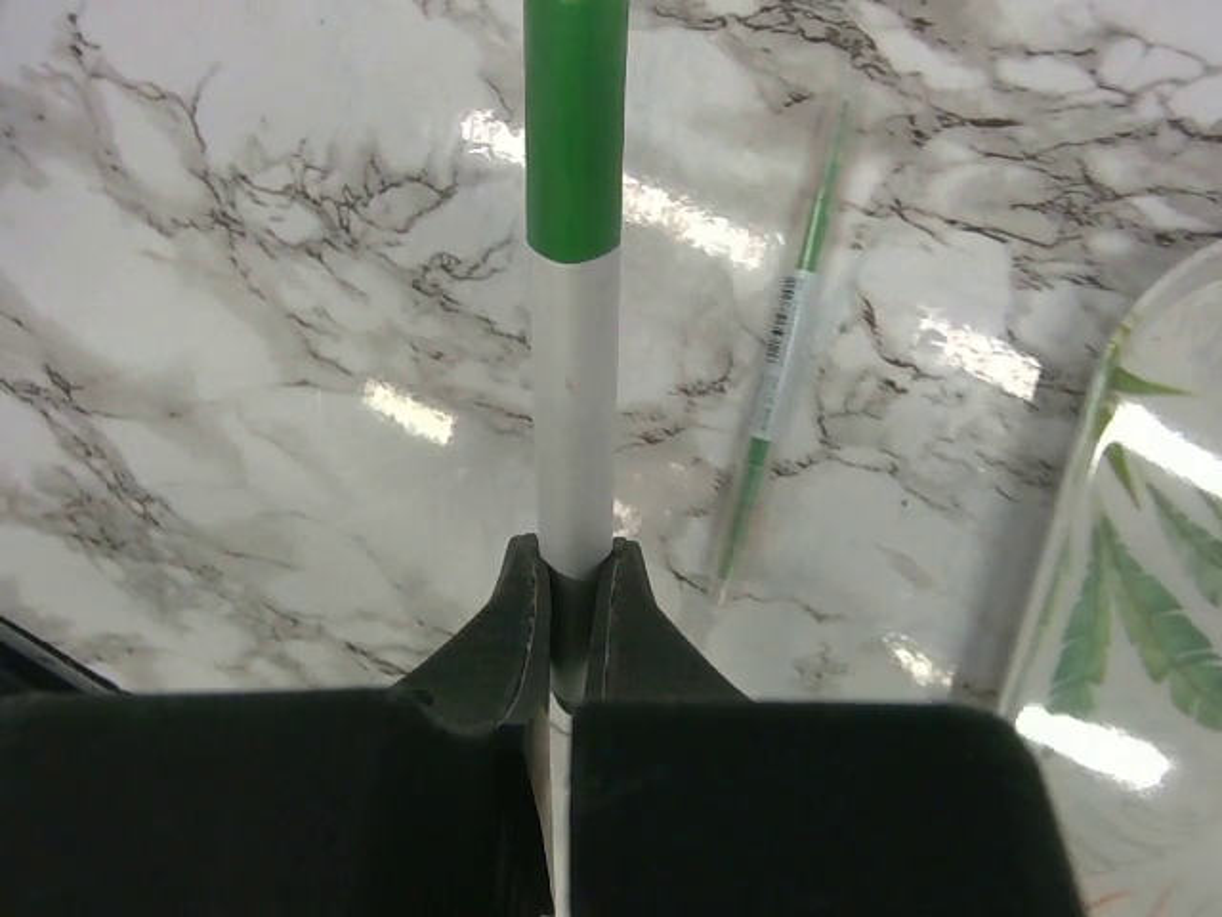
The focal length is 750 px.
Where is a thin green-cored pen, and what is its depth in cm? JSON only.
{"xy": [799, 291], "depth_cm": 21.4}
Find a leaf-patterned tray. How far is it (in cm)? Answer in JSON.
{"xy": [1114, 686], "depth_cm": 21.0}
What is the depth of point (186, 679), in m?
0.280
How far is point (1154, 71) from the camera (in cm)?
19.1
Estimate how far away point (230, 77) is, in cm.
24.0
